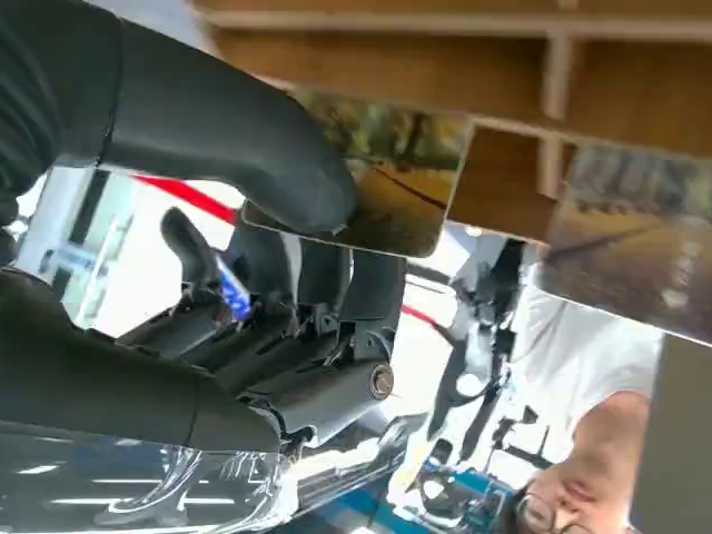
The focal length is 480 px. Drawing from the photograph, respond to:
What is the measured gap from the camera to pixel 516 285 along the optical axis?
6.902 feet

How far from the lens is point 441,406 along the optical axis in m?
1.931

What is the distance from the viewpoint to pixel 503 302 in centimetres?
202.7

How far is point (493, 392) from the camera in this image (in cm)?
200.5

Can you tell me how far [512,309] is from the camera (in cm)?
207.3

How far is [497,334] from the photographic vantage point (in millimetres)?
1948
